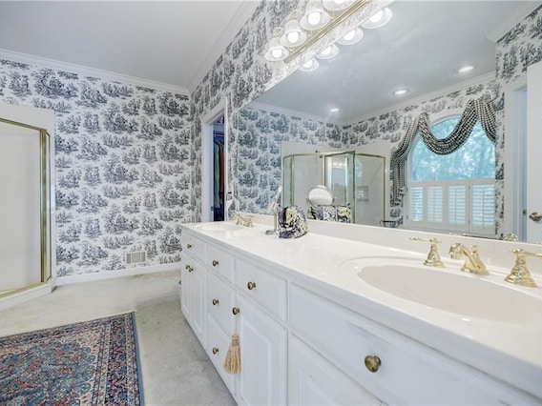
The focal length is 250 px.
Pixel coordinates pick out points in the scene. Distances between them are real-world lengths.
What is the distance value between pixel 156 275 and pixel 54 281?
43.0 inches

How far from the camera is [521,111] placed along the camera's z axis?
2.55 feet

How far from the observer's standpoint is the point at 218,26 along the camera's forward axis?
2.34 metres

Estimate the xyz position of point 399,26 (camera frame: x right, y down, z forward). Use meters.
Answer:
(0.53, -0.73, 1.08)

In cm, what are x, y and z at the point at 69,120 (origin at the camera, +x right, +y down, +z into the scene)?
(-243, -99, 293)

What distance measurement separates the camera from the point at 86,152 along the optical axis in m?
3.02

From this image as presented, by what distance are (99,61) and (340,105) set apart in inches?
118

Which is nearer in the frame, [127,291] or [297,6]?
[297,6]

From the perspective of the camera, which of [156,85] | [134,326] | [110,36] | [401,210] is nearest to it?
[401,210]

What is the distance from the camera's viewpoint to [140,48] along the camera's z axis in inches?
103

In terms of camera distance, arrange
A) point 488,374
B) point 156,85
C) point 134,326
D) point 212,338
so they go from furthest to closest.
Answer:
point 156,85
point 134,326
point 212,338
point 488,374

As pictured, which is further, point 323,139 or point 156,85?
point 156,85

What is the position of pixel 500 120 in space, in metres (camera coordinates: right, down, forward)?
(0.70, -0.25, 0.81)

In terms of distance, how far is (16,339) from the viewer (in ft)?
5.55

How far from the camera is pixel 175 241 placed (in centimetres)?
361

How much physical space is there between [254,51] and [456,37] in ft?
5.06

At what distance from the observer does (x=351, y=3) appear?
1.26m

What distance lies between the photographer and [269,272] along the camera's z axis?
2.93 ft

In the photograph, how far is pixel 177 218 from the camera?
3.64 meters

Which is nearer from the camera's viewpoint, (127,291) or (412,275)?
(412,275)

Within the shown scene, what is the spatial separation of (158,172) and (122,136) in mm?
623

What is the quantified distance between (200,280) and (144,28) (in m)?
2.37

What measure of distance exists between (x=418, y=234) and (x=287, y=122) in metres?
1.06
